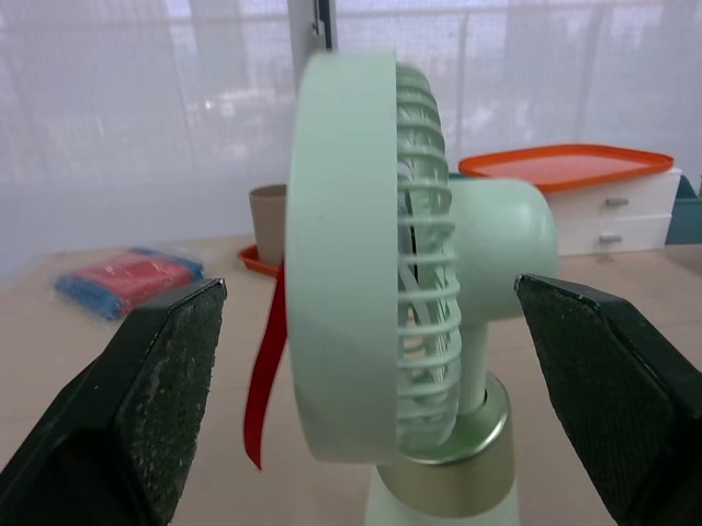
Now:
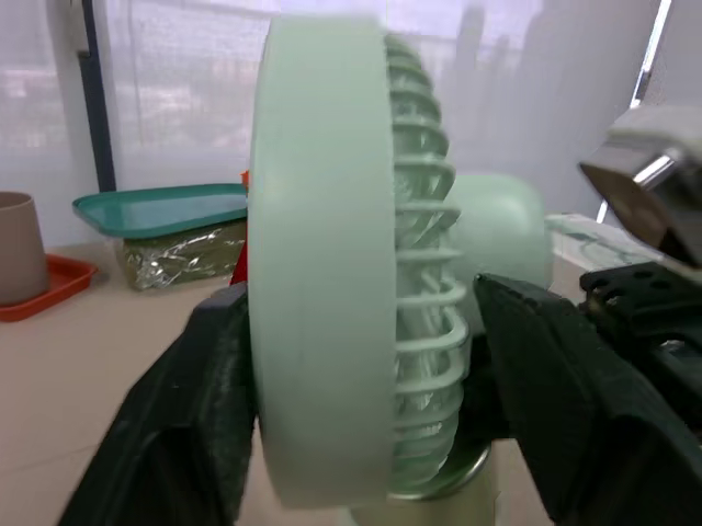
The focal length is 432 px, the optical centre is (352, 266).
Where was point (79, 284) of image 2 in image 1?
hidden
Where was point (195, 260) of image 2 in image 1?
hidden
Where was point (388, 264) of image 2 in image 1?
moved
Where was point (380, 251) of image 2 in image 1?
moved
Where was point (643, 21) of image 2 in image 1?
out of view
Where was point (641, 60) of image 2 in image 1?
out of view
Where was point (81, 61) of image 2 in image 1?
hidden
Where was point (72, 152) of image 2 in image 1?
hidden
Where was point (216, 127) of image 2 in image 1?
hidden
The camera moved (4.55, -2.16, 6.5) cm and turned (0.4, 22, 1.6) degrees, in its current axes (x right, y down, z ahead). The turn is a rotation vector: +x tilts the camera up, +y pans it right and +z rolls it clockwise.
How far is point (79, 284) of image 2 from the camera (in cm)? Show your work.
Same point in image 1: hidden, so can't triangulate
Depth ≈ 47.0 cm
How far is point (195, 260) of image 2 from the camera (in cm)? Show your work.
Same point in image 1: hidden, so can't triangulate
Depth ≈ 49.4 cm
